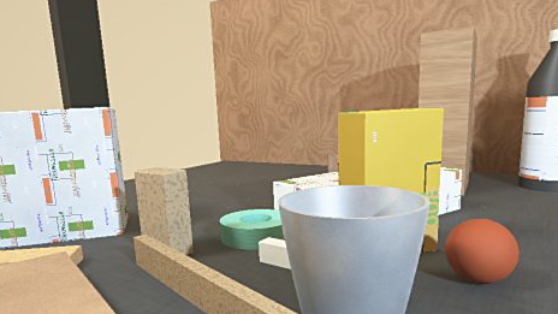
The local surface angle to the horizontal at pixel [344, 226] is 84°.
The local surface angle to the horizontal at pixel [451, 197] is 90°.
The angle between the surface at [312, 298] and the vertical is 11°.
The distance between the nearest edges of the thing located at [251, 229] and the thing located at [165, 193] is 3.2 cm.
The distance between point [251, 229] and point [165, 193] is 8.1 cm.
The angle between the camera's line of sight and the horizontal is 7°.
